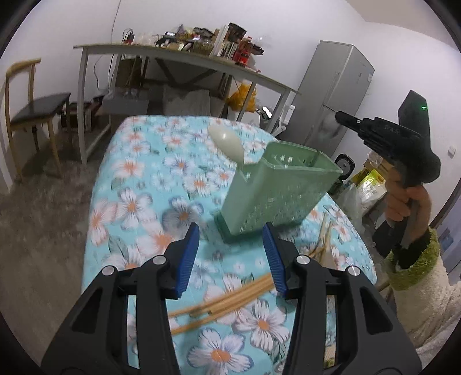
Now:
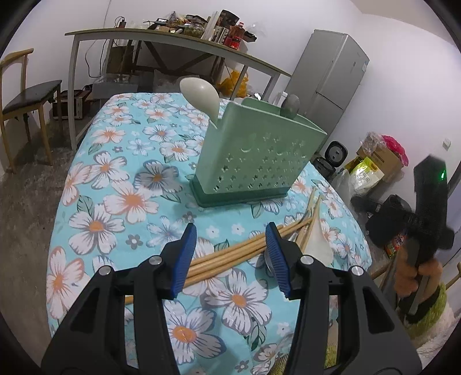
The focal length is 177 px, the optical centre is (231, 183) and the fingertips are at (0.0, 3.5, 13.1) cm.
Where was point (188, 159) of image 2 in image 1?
[211, 194]
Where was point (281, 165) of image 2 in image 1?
[300, 203]
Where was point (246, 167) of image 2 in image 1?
[270, 209]
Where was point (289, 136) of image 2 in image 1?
[310, 181]
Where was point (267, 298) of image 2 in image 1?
[286, 321]
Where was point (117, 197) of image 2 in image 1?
[148, 239]
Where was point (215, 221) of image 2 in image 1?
[241, 257]
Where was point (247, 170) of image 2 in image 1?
[270, 211]
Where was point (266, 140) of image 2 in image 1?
[290, 188]
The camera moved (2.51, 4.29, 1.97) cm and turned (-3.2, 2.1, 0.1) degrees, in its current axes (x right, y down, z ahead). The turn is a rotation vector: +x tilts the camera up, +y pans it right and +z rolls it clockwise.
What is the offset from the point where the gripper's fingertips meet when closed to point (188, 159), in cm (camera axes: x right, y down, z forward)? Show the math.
In image 1: (211, 194)
Lens distortion: small
With the camera's turn undone = (211, 194) rotated by (3.2, -2.1, -0.1) degrees = (204, 184)
Disparity in y = 184 - 159 = 25 px
Pixels from centre = 184 - 183 = 1 px
Depth = (focal length * move down - pixels from centre * move ahead) / disparity = (177 * 4.29 - 1 * 1.97) / 25 = (759.33 - 1.97) / 25 = 757.36 / 25 = 30.3 cm
Right of the camera: about -7.5 cm
Down from the camera: about -4.2 cm
From the fingertips = (right, down, depth) - fingertips = (-7.5, -4.2, 30.3) - (0.0, 3.5, 13.1) = (-7.5, -7.7, 17.2) cm
Between the fingers? no
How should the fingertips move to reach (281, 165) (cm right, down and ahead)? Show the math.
In image 1: (300, 203)
Lens distortion: small
With the camera's turn undone = (300, 203) rotated by (3.2, -2.1, -0.1) degrees = (292, 193)
Disparity in y = 193 - 165 = 28 px
Pixels from centre = 193 - 183 = 10 px
Depth = (focal length * move down - pixels from centre * move ahead) / disparity = (177 * 4.29 - 10 * 1.97) / 28 = (759.33 - 19.7) / 28 = 739.63 / 28 = 26.4 cm
Right of the camera: about 7.6 cm
Down from the camera: about -2.8 cm
From the fingertips = (right, down, depth) - fingertips = (7.6, -2.8, 26.4) - (0.0, 3.5, 13.1) = (7.6, -6.3, 13.3) cm
Between the fingers? no
